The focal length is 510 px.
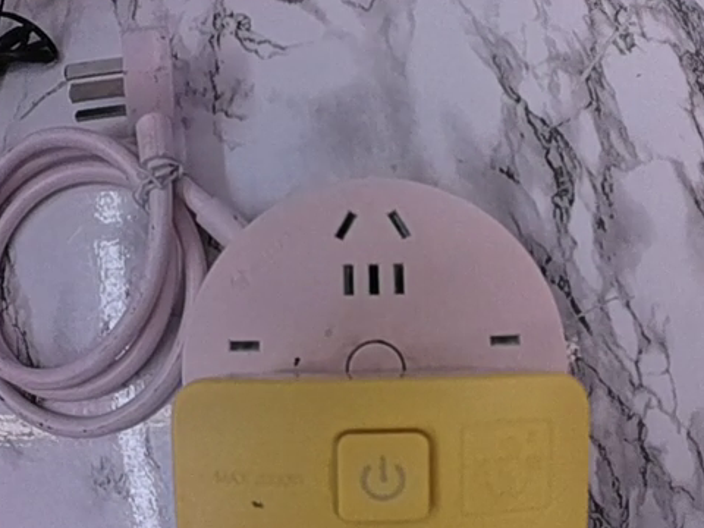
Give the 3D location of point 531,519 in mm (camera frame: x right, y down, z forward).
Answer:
(25, 35, 61)

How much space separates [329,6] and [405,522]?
0.586ft

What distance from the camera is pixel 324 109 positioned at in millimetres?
169

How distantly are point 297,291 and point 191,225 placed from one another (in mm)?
49

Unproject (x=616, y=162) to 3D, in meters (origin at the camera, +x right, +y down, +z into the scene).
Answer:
(0.095, -0.037, 0.163)

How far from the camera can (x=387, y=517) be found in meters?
0.060

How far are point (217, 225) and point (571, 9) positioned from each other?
0.162 m

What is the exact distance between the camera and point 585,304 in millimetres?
153

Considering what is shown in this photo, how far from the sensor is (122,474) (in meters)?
0.146

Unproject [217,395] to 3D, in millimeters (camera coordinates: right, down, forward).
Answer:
(-18, 17, 65)

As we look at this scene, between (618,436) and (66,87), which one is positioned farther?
(66,87)

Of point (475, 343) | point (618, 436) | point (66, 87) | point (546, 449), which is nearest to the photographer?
point (546, 449)

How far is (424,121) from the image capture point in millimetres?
167

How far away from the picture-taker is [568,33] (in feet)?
0.573

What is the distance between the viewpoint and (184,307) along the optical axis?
0.497ft

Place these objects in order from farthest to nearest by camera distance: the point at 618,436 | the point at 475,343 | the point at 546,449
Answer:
the point at 618,436 → the point at 475,343 → the point at 546,449

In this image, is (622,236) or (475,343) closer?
(475,343)

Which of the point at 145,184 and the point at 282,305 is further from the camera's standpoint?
the point at 145,184

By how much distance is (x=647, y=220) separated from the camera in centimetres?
15.9

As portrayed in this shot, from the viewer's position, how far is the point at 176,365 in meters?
0.151

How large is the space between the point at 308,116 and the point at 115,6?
0.107 metres

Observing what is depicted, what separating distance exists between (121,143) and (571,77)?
0.166 metres

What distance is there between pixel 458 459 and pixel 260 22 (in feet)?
0.566
